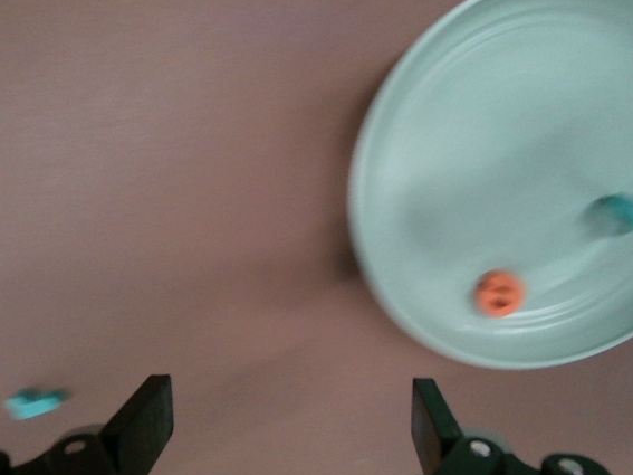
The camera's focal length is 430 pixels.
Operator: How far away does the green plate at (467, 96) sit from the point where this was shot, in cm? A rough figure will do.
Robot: About 21cm
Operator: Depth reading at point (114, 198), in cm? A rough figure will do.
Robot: About 23cm
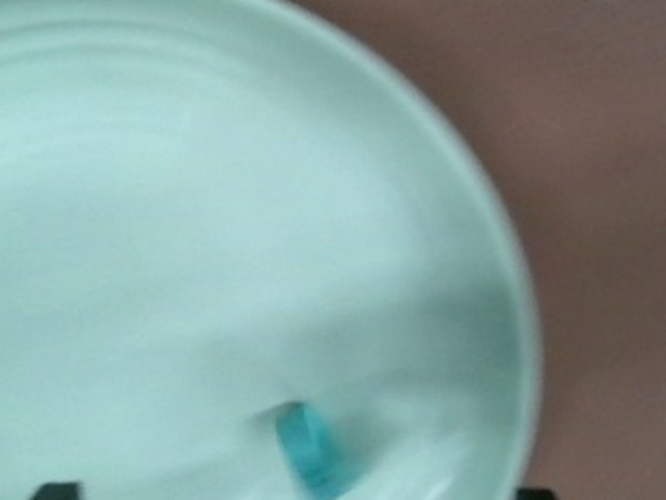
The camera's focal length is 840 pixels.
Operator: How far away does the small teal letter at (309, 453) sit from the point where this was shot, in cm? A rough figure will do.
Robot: About 22cm
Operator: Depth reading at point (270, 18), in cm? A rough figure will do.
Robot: About 17cm
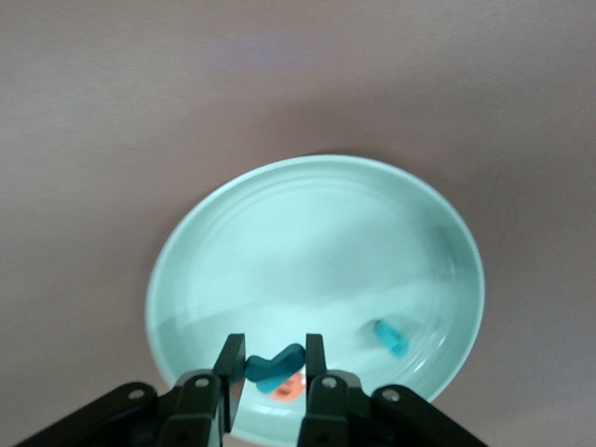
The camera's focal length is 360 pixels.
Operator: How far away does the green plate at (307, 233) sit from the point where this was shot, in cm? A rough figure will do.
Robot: About 22cm
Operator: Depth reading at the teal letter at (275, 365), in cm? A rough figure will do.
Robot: About 15cm
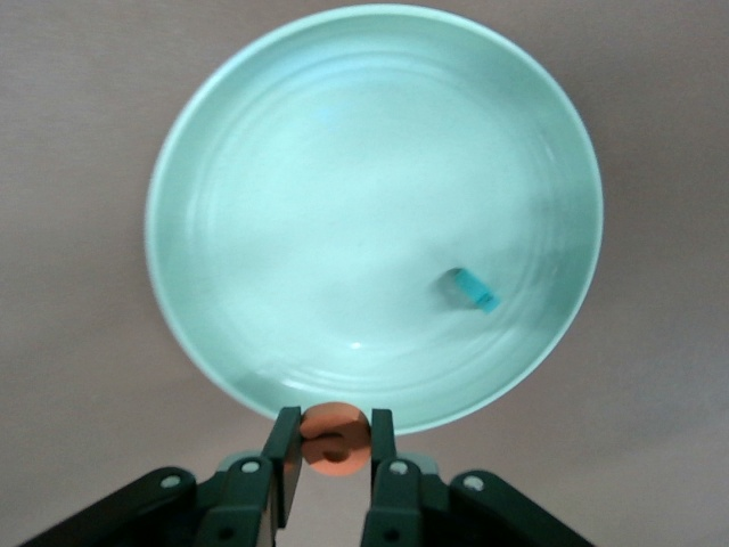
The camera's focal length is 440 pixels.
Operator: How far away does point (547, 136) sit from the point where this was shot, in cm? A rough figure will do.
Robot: About 19cm
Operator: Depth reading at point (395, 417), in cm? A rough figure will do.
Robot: About 24cm
